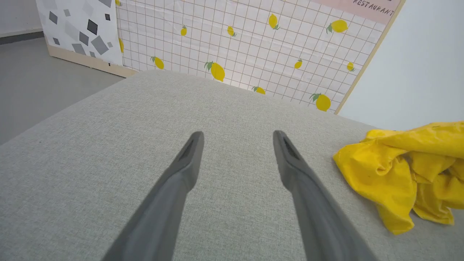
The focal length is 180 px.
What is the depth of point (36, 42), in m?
1.264
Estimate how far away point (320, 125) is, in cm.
36.9
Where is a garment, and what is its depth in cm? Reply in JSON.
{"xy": [401, 168], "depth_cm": 21.4}
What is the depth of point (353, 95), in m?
1.039
